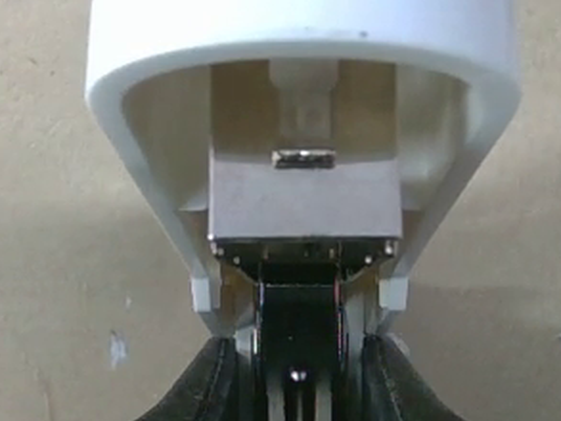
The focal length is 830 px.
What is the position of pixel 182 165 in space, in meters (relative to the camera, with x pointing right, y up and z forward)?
(-0.012, 0.006, 0.109)

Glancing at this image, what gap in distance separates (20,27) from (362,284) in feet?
0.429

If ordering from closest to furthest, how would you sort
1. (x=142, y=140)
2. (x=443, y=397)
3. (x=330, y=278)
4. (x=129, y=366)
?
(x=142, y=140) → (x=330, y=278) → (x=443, y=397) → (x=129, y=366)

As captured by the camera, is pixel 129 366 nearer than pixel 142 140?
No

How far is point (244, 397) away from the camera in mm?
131

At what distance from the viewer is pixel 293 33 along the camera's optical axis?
77 millimetres

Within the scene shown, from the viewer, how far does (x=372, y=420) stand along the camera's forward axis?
112 millimetres

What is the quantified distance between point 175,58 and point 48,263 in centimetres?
14.3

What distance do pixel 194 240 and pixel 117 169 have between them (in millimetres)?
92

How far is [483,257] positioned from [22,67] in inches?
4.89

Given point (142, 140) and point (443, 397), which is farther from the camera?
point (443, 397)

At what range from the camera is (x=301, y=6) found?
7.8 centimetres

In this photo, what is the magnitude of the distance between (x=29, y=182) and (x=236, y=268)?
0.117 m

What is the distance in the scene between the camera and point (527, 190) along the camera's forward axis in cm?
17.0

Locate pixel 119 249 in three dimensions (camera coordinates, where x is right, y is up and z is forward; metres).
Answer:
(-0.039, -0.010, 0.205)

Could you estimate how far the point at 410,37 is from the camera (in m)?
0.078

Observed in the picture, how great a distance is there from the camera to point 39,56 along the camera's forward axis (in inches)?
8.40

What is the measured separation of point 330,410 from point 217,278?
28 mm

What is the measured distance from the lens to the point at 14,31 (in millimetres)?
216

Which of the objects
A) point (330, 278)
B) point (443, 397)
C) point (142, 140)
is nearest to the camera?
point (142, 140)

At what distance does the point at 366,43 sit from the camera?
0.078 metres

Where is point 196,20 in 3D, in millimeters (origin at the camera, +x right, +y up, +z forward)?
(-8, 18, 80)
